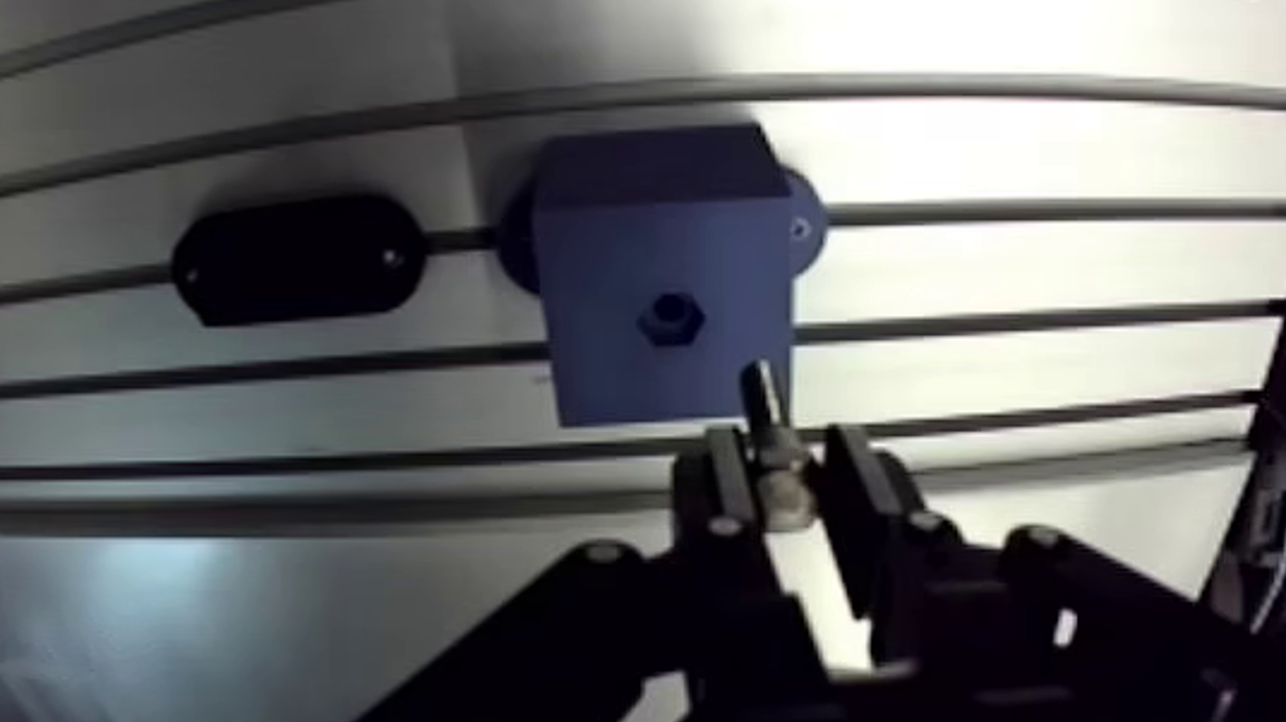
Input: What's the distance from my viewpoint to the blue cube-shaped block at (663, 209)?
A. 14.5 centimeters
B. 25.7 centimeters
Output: B. 25.7 centimeters
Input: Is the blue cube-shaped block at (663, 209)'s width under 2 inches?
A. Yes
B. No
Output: B. No
